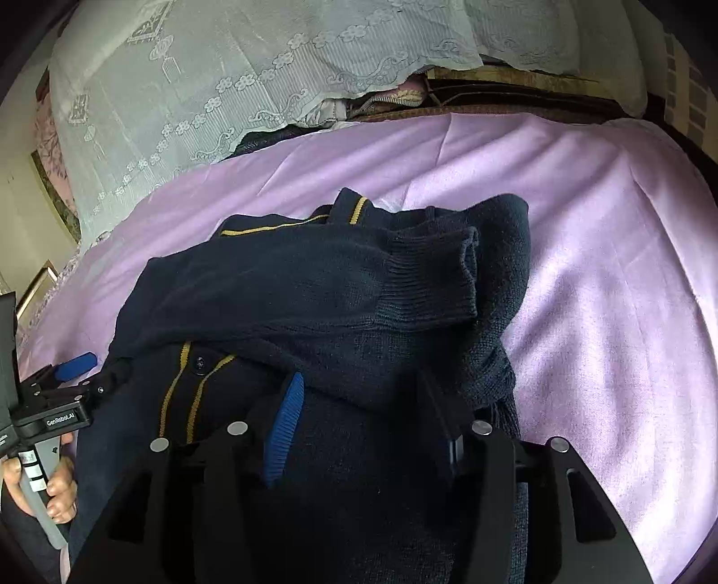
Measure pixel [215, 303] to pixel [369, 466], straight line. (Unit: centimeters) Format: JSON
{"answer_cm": 13.5}
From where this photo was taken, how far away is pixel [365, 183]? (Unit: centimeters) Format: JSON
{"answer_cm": 26.4}
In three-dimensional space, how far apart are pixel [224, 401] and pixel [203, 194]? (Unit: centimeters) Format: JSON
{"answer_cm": 47.4}
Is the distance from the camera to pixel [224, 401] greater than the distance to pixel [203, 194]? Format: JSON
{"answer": false}
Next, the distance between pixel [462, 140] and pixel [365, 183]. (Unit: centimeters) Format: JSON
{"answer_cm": 13.8}
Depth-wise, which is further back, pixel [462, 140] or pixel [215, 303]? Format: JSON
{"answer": "pixel [462, 140]"}
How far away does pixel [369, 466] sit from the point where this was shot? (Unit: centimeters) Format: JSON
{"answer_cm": 9.3}
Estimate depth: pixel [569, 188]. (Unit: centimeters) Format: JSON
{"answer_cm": 18.6}
